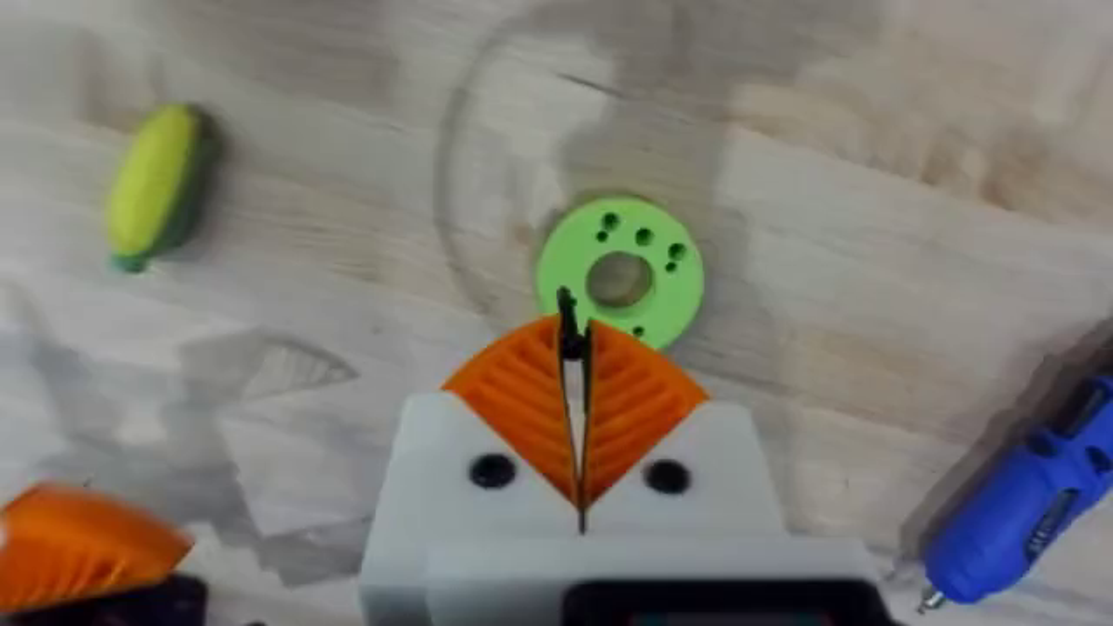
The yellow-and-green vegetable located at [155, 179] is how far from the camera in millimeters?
313
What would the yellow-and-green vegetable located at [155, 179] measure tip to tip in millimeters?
93
